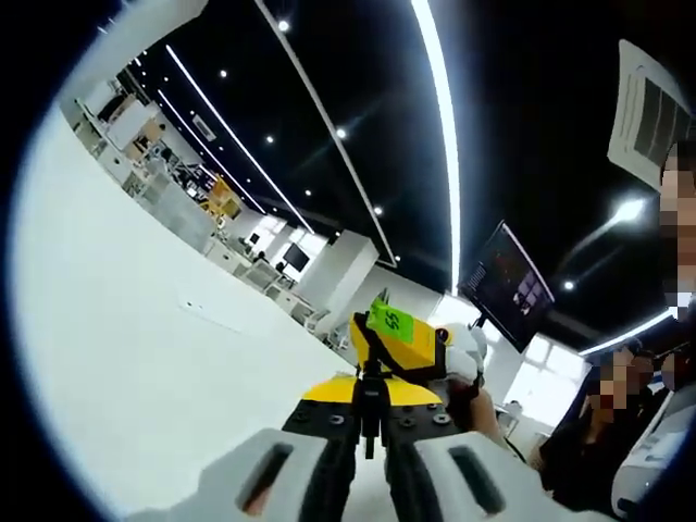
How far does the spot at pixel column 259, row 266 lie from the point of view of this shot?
253.6 centimeters
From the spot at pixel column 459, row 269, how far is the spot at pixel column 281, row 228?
490.7 centimeters
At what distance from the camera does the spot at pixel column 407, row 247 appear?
466.4 centimeters
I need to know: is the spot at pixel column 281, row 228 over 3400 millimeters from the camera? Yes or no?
Yes
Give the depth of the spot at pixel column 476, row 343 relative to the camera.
23.5 centimeters
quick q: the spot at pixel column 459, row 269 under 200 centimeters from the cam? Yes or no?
No
